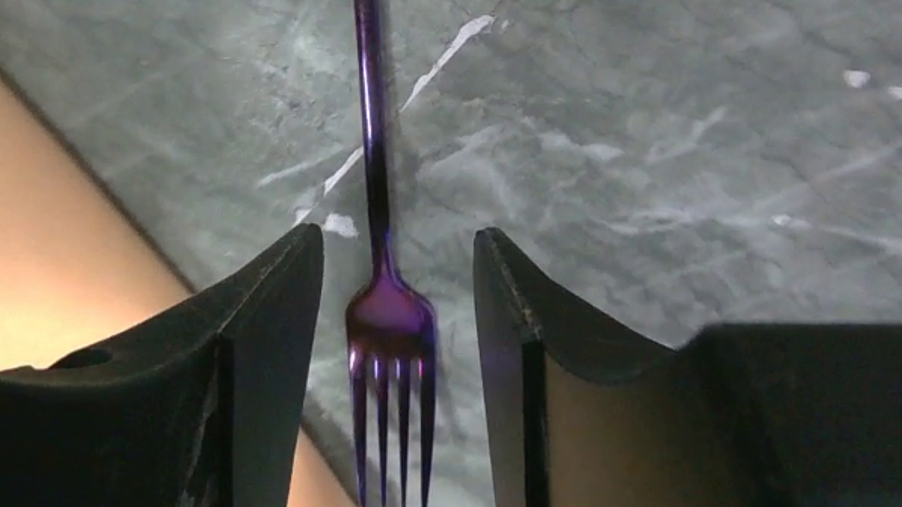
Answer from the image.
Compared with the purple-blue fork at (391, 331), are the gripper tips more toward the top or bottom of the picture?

top

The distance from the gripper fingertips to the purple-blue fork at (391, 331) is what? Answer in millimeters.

approx. 35 millimeters

